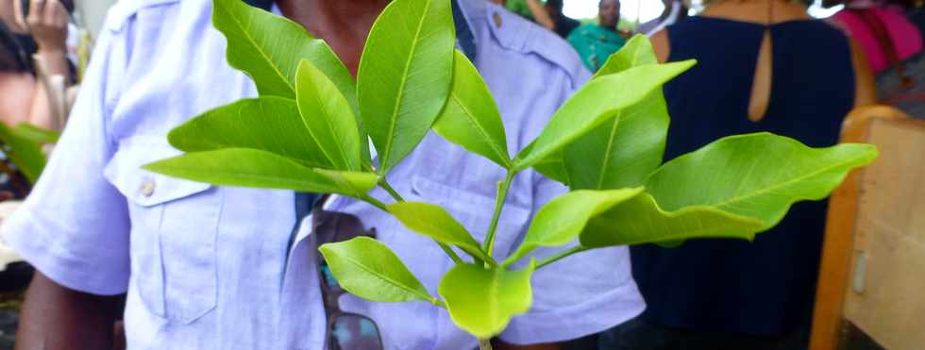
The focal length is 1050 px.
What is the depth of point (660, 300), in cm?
144.7
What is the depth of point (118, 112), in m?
1.042
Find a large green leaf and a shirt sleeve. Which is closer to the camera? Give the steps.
Large green leaf: at (262, 173), depth ≈ 55.4 cm
Shirt sleeve: at (574, 283), depth ≈ 108.3 cm
Comparison: 55.4 < 108.3
Answer: large green leaf
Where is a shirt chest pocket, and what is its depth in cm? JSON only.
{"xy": [168, 235], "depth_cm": 103.0}
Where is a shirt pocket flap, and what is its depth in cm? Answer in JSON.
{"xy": [146, 179], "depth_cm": 103.6}
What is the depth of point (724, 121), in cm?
140.9
